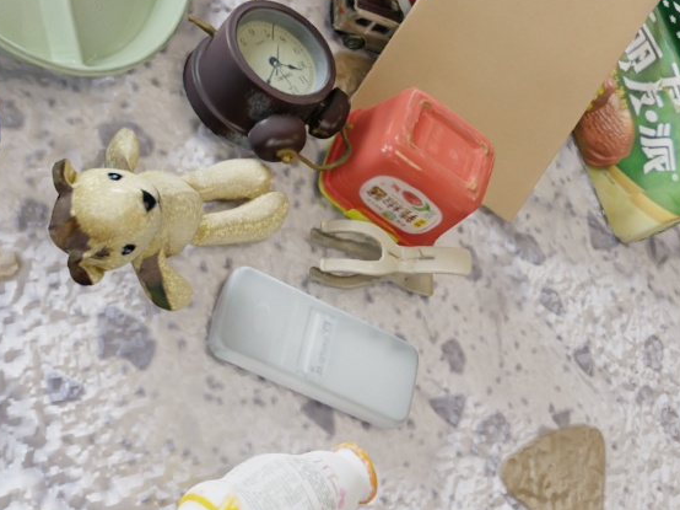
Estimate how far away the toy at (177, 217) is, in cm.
61.3
